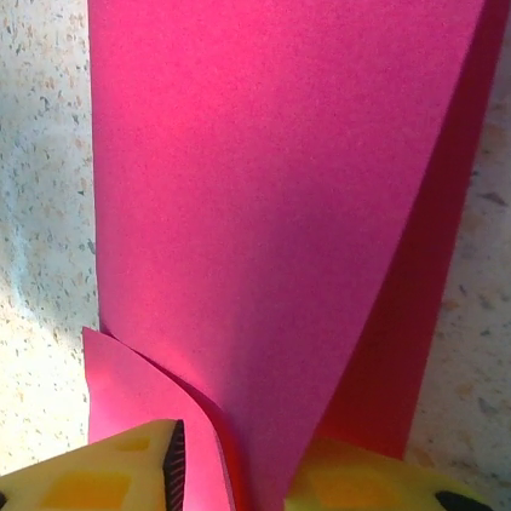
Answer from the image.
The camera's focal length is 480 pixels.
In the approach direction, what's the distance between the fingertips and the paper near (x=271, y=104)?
1.7 centimetres
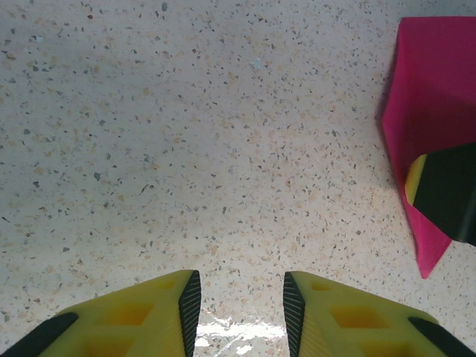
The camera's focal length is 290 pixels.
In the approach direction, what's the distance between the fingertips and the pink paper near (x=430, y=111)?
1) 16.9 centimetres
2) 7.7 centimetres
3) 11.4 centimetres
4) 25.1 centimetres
1) 16.9 centimetres
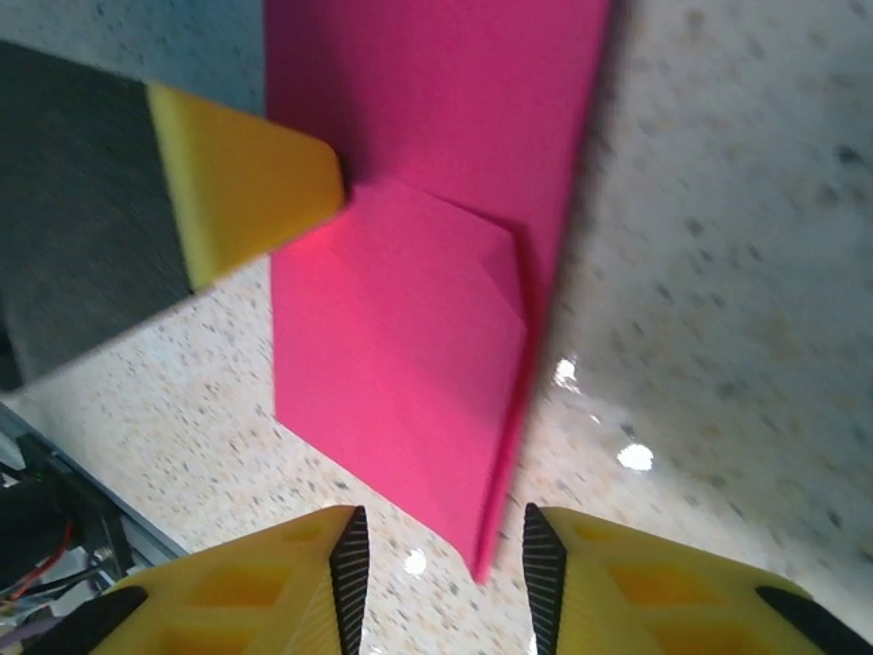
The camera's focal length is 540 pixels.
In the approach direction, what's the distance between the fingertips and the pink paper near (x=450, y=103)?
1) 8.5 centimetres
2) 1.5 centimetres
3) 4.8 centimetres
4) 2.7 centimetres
3) 4.8 centimetres
